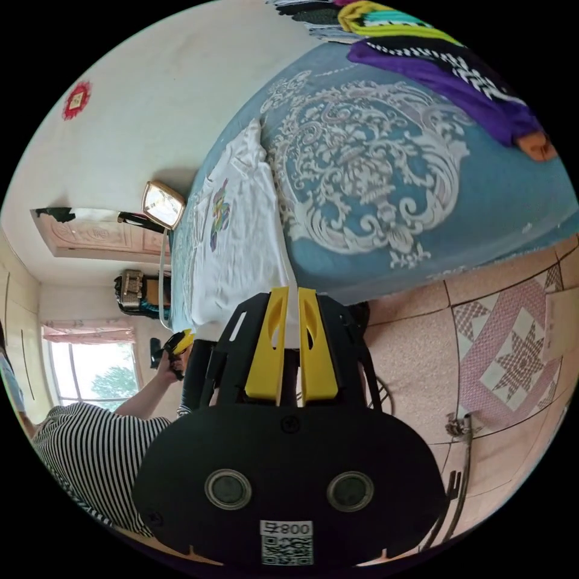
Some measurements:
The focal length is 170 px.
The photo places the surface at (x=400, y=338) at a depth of 68.0 cm.
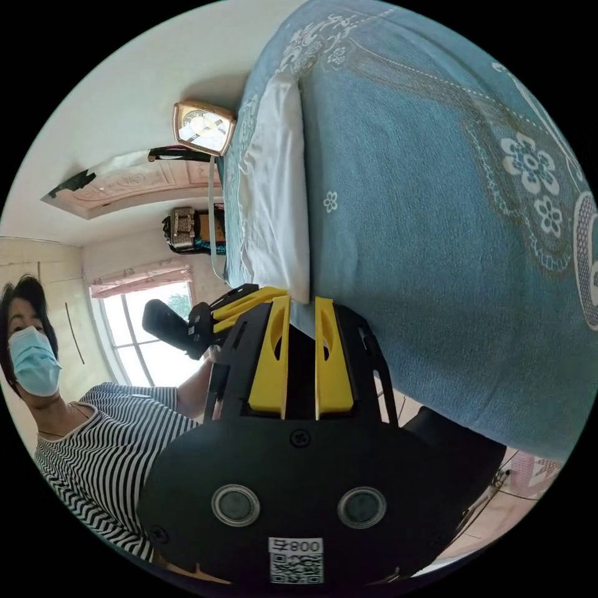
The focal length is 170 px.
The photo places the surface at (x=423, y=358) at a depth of 11.1 cm.
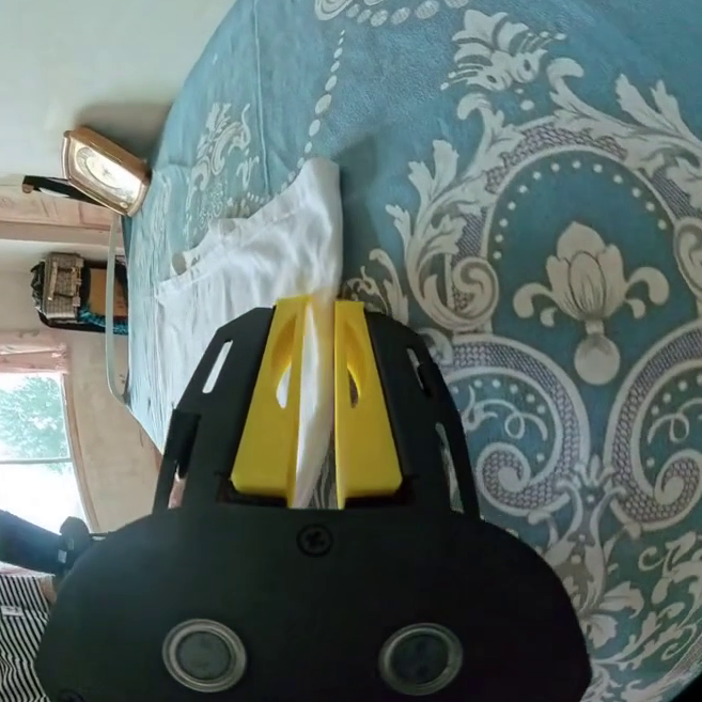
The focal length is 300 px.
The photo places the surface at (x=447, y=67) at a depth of 13.3 cm.
